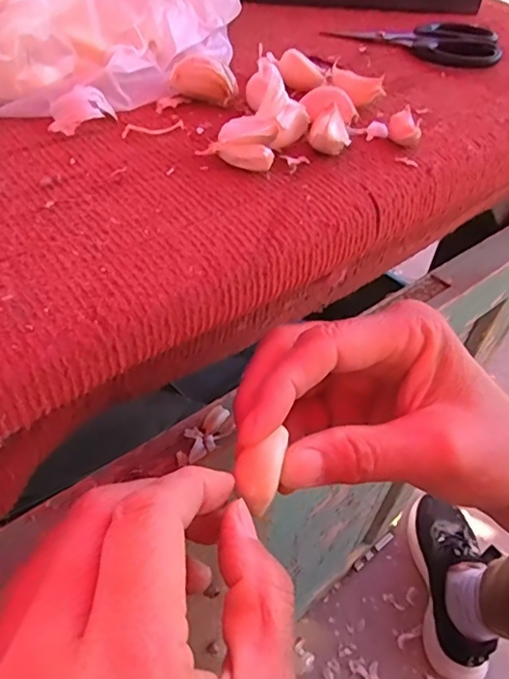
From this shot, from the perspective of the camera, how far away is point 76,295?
18.3 cm

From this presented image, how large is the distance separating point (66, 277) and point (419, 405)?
5.56 inches

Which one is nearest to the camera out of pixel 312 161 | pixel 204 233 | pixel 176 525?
pixel 176 525

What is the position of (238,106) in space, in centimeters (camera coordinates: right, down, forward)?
(-0.8, -12.1, 28.3)

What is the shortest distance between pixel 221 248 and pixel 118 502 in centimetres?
10.2

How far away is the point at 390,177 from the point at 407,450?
12.7cm

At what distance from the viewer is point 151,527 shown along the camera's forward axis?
0.456 ft

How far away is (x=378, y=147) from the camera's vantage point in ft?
0.877

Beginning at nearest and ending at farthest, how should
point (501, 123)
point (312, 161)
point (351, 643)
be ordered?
point (312, 161) → point (501, 123) → point (351, 643)

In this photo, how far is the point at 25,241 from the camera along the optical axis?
0.198m

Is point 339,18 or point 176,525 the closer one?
point 176,525

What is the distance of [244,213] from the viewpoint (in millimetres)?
222

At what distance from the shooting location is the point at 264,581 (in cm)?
15.9

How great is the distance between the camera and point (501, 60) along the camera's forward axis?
350 mm

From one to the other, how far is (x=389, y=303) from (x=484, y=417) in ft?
0.536

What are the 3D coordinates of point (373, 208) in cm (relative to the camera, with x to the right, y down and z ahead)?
(5.3, -5.8, 24.2)

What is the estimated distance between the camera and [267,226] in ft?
0.719

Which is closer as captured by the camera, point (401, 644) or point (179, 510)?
point (179, 510)

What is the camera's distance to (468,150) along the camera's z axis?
0.278m

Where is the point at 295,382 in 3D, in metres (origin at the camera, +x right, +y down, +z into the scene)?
(0.015, 0.015, 0.194)

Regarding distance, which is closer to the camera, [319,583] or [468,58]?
[468,58]

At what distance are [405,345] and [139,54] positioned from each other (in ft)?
0.670

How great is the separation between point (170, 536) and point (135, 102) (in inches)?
8.70
